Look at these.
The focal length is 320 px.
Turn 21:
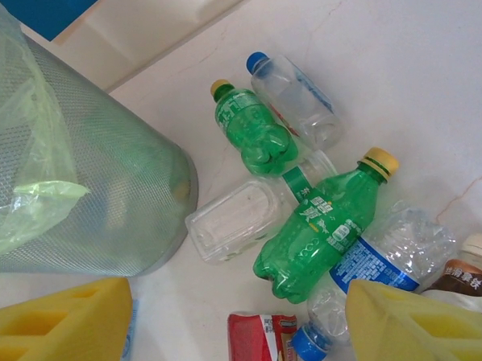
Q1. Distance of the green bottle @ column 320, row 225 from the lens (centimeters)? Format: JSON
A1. {"answer_cm": 27.0}

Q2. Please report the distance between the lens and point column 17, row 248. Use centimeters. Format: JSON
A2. {"answer_cm": 25.3}

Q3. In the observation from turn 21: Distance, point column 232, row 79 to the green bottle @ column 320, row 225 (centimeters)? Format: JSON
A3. {"answer_cm": 29.3}

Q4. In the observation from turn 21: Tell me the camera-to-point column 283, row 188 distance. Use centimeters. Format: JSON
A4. {"answer_cm": 31.6}

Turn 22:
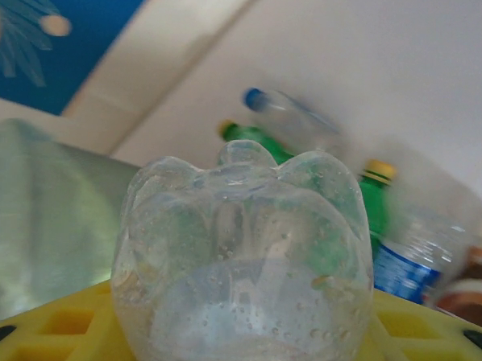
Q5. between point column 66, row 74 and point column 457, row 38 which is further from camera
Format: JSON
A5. {"answer": "point column 66, row 74"}

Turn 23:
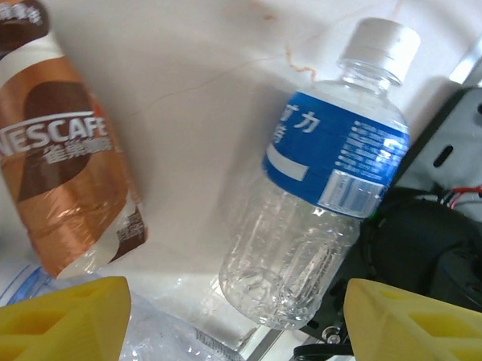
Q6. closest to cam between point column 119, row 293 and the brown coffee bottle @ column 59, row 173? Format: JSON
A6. {"answer": "point column 119, row 293"}

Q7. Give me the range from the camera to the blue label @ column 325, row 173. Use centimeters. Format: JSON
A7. {"answer_cm": 14.1}

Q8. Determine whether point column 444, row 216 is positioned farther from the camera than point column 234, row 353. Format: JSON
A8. {"answer": false}

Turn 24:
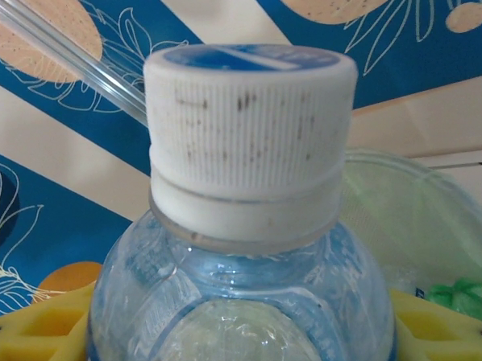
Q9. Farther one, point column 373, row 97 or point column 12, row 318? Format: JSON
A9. {"answer": "point column 373, row 97"}

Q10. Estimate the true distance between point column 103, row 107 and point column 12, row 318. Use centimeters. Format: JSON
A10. {"answer_cm": 66.7}

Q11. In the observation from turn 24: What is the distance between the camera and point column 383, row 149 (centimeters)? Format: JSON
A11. {"answer_cm": 57.6}

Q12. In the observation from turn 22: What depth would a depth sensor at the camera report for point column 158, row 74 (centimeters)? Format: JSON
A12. {"answer_cm": 63.1}

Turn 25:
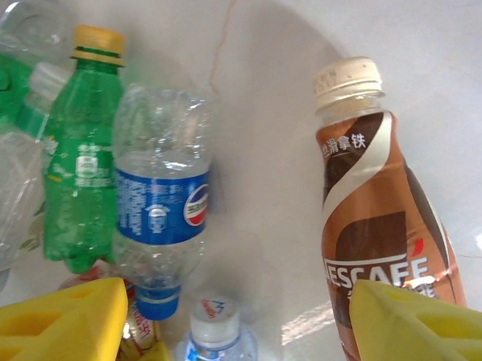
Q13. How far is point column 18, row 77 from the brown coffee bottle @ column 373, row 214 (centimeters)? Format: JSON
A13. {"answer_cm": 26.4}

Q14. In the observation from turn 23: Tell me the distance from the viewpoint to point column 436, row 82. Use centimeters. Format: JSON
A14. {"answer_cm": 19.5}

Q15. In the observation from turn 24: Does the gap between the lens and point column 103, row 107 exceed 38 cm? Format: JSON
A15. {"answer": true}

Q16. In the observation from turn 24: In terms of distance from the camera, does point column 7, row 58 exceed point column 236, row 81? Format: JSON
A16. {"answer": true}

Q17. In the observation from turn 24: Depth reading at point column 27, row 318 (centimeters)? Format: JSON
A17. {"answer_cm": 6.7}

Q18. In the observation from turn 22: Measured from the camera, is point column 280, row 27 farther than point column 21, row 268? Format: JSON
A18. {"answer": true}

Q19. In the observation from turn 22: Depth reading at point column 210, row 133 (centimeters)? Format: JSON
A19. {"answer_cm": 54.4}

